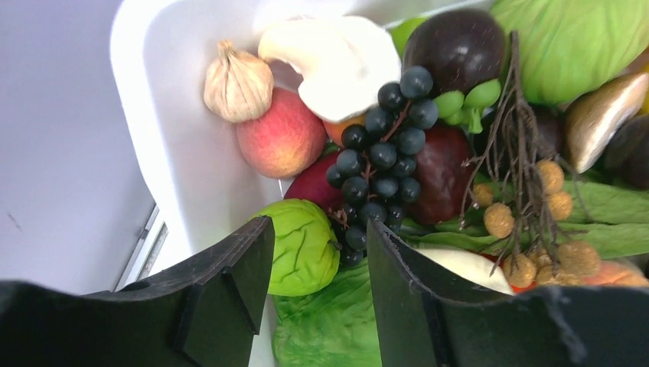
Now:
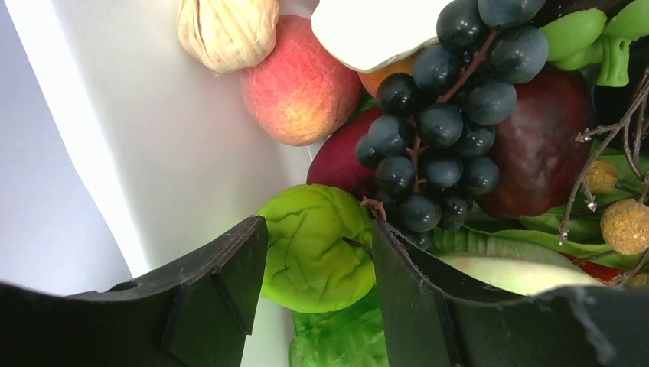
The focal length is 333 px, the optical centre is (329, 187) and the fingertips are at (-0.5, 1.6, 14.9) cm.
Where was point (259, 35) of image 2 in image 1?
[263, 98]
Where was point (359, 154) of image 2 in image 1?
[329, 177]
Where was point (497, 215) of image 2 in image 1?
[421, 221]
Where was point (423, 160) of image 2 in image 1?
[372, 179]
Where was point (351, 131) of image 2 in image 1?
[319, 165]
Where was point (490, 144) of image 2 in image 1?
[414, 168]
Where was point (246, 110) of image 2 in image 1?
[242, 152]
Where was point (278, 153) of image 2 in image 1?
[259, 185]
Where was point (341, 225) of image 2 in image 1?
[318, 228]
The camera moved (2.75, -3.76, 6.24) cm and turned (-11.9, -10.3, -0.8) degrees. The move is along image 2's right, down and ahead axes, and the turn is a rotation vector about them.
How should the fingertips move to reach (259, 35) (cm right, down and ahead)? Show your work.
In image 1: (263, 98)
Lens distortion: small
With the camera's turn undone = (263, 98) rotated by (11.9, 10.3, 0.8) degrees = (323, 20)
Parallax in x = 323 - 259 = 64 px
Pixels from centre = 323 - 329 = -6 px
Depth = (focal length * move right - pixels from centre * move ahead) / parallax = (333 * 2.75 - (-6) * 6.24) / 64 = (915.75 - (-37.44)) / 64 = 953.19 / 64 = 14.9 cm
Right of the camera = (x - centre x) * depth / focal length = (259 - 329) * 14.9 / 333 = -3.1 cm
Down from the camera = (y - centre y) * depth / focal length = (35 - 187) * 14.9 / 333 = -6.8 cm
From the fingertips = (right, down, depth) - fingertips = (-3.1, -6.8, 14.9) - (-0.5, 1.6, 14.9) = (-2.6, -8.4, 0.0) cm
Between the fingers? no
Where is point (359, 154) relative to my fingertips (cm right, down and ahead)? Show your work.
In image 1: (329, 177)
Lens distortion: small
With the camera's turn undone = (329, 177) rotated by (11.9, 10.3, 0.8) degrees = (391, 106)
Parallax in y = 106 - 154 = -48 px
Pixels from centre = 106 - 187 = -81 px
Depth = (focal length * move down - pixels from centre * move ahead) / parallax = (333 * (-3.76) - (-81) * 6.24) / (-48) = (-1252.08 - (-505.44)) / (-48) = -746.64 / (-48) = 15.6 cm
Right of the camera = (x - centre x) * depth / focal length = (359 - 329) * 15.6 / 333 = 1.4 cm
Down from the camera = (y - centre y) * depth / focal length = (154 - 187) * 15.6 / 333 = -1.5 cm
From the fingertips = (right, down, depth) - fingertips = (1.4, -1.5, 15.6) - (-0.5, 1.6, 14.9) = (1.9, -3.1, 0.7) cm
Between the fingers? no
